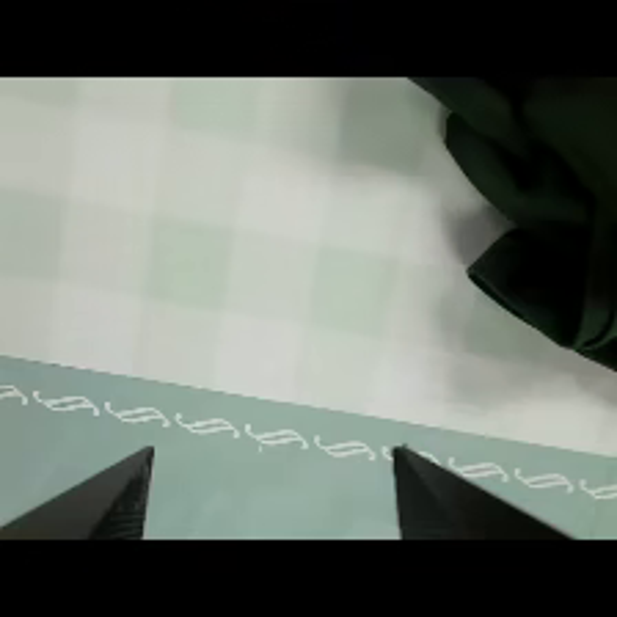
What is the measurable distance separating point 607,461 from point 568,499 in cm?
2.9

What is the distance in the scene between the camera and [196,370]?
0.326m

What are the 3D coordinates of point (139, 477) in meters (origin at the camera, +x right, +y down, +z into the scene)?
(-0.036, 0.038, 0.176)

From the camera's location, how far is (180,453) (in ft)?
1.098

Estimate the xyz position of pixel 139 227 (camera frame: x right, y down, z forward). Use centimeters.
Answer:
(-6.3, -5.7, 30.9)

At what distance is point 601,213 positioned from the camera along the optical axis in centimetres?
28.4

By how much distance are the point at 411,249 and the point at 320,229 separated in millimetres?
46

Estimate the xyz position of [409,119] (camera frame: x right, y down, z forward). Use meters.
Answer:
(0.067, -0.106, 0.299)

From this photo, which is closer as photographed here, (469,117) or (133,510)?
(133,510)

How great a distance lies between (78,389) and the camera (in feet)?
1.071

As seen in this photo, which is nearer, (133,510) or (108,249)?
(133,510)

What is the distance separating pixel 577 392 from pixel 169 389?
213 millimetres

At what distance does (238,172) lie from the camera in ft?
0.997

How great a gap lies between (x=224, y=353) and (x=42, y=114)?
0.143 metres

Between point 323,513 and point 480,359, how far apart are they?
117 millimetres

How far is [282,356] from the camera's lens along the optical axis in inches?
12.79

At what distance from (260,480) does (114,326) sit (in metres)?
0.112

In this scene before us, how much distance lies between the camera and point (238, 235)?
31.1 centimetres

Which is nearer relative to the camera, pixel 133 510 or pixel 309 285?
pixel 133 510

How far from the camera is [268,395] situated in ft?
1.080

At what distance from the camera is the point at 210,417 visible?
0.331m
